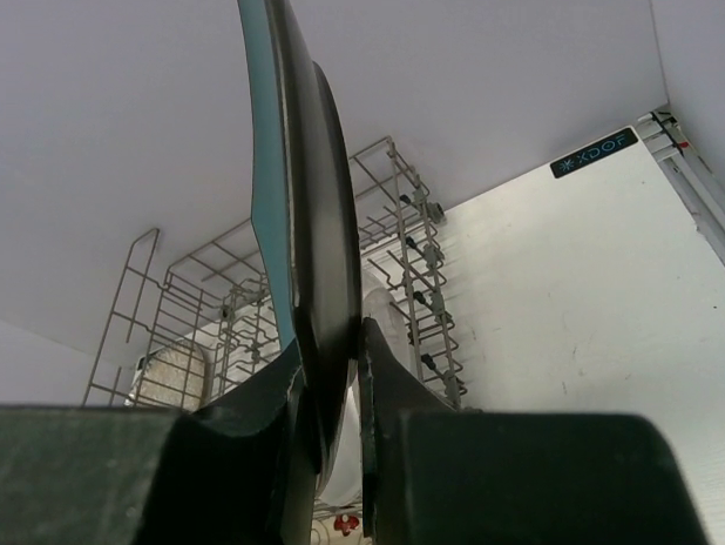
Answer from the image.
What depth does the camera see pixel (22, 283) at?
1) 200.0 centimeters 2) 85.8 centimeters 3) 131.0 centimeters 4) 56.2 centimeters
2) 85.8 centimeters
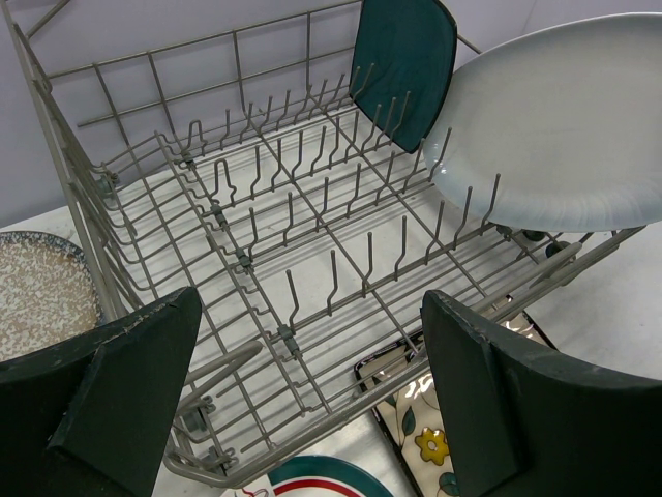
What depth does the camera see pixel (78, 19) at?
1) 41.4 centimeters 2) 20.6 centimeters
1) 41.4 centimeters
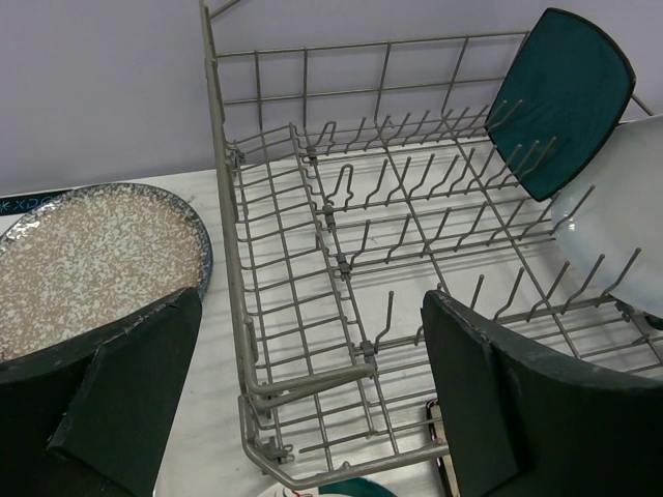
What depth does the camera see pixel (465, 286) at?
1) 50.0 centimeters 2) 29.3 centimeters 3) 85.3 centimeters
1) 50.0 centimeters
